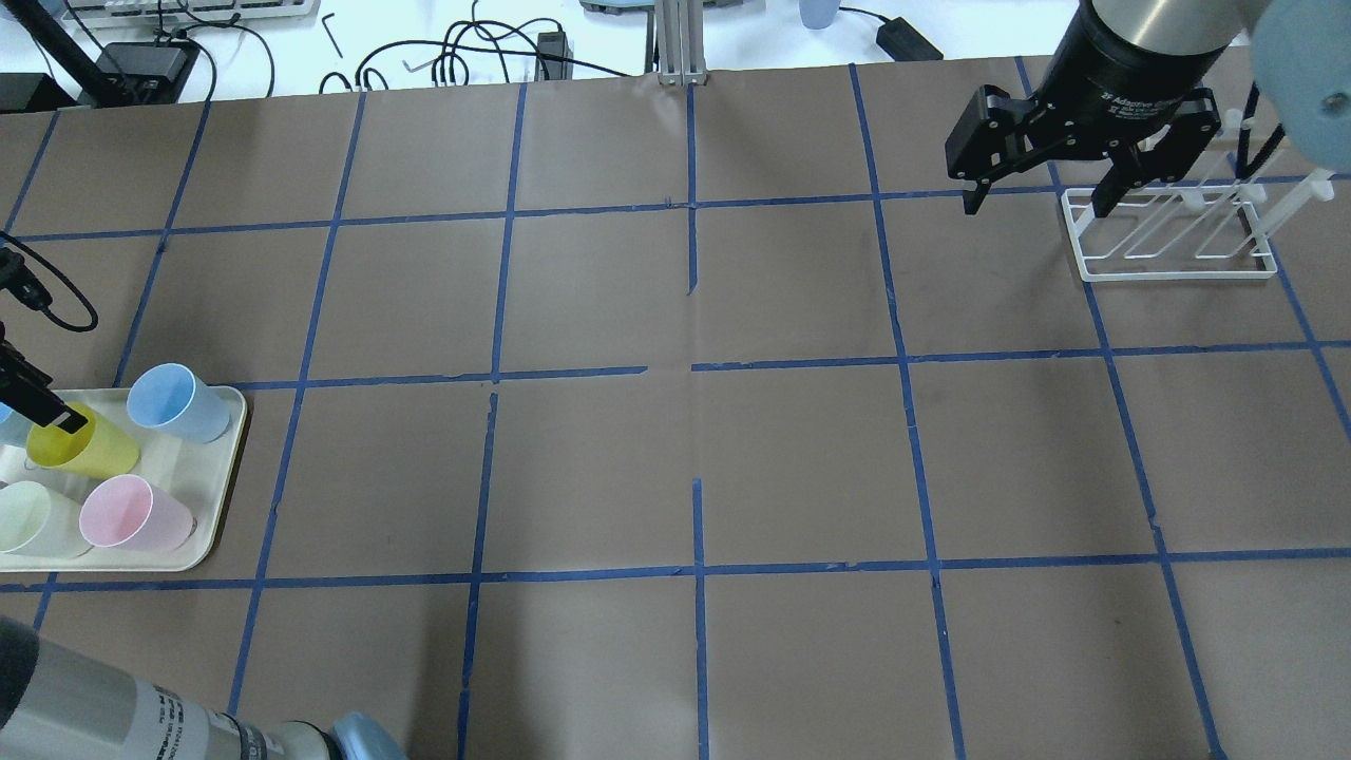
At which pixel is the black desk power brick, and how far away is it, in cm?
(895, 36), 116.6 cm
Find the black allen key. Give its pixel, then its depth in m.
(328, 16), 1.290 m
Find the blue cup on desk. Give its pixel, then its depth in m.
(815, 14), 1.182 m
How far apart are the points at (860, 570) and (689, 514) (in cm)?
19.0
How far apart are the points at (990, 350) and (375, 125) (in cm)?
90.3
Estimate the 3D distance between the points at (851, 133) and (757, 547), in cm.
58.6
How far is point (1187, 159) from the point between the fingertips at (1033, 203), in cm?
9.6
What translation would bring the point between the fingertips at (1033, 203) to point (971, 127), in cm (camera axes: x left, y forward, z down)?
7.3, -6.9, -3.2
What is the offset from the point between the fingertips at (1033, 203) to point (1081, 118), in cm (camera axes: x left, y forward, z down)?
3.1, -12.1, -1.9
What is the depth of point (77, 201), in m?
1.045
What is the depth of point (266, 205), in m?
1.030
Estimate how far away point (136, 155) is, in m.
1.087
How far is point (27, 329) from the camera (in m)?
0.957
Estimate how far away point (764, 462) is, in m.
0.830
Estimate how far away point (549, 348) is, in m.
0.906
